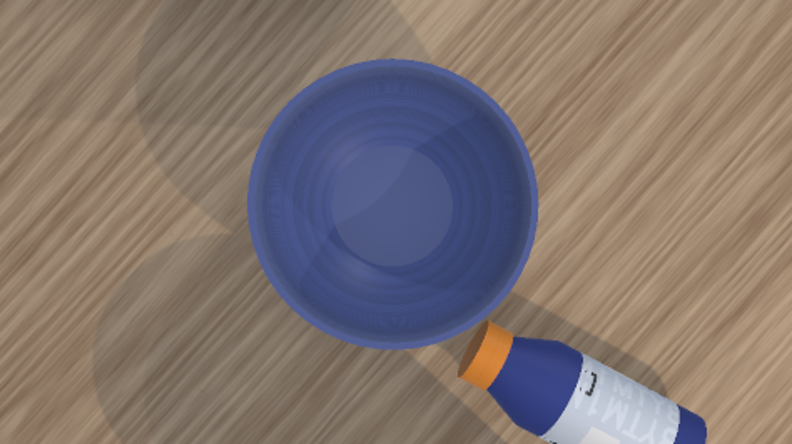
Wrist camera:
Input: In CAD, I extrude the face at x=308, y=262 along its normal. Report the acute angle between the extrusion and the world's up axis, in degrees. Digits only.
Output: 51
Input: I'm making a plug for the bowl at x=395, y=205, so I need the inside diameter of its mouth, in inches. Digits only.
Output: 4.6
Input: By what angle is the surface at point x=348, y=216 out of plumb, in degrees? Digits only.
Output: 90
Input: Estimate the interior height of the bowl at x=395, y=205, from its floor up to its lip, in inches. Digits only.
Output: 2.0
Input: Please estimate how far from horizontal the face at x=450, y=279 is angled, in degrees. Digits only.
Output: 46
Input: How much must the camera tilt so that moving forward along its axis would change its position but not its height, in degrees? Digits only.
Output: 88
